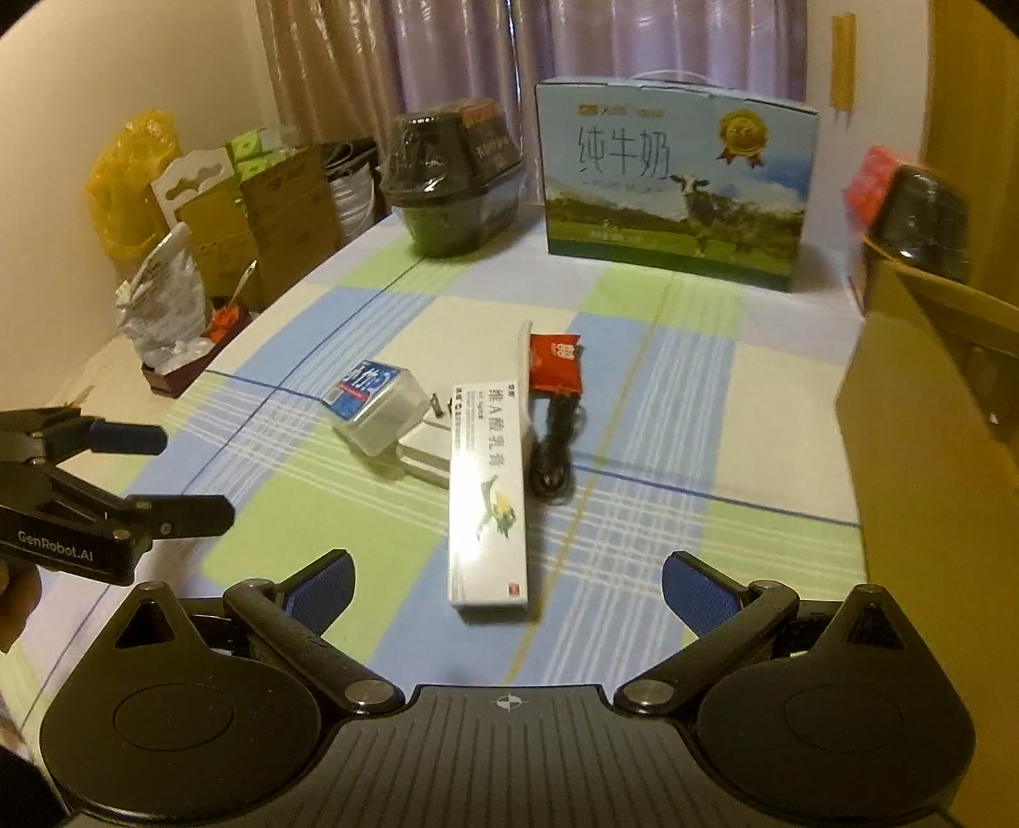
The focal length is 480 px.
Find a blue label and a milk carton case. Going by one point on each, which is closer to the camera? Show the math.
Blue label: at (361, 388), depth: about 30.3 cm
Milk carton case: at (674, 181), depth: about 39.2 cm
Comparison: 30.3 < 39.2
Closer: blue label
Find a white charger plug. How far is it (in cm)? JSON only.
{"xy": [427, 456], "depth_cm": 29.1}
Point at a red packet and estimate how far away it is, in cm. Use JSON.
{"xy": [556, 364], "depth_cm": 34.6}
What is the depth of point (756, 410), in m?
0.316
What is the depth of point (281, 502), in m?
0.302
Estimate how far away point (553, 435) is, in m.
0.303
